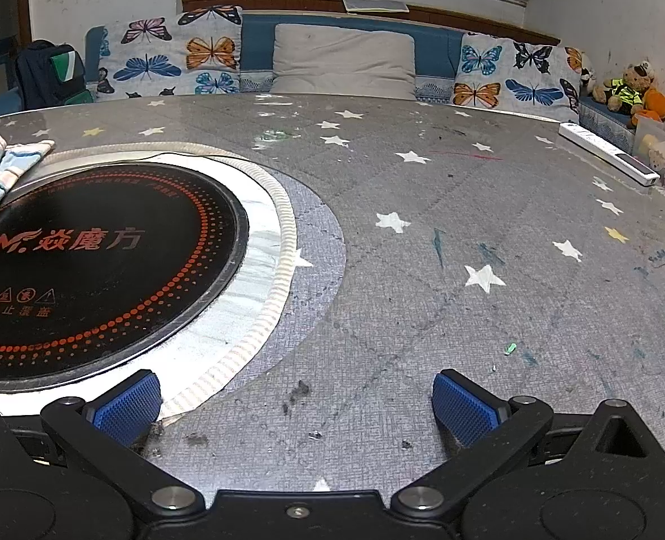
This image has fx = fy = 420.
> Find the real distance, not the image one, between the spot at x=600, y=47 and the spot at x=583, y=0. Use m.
roughly 0.369 m
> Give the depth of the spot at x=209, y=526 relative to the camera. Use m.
roughly 0.050 m
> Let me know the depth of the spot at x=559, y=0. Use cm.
roughly 210.3 cm
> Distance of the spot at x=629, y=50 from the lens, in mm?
roughly 1643 mm
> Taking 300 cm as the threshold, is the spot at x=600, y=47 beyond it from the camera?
no
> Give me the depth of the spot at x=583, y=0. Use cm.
roughly 188.9 cm
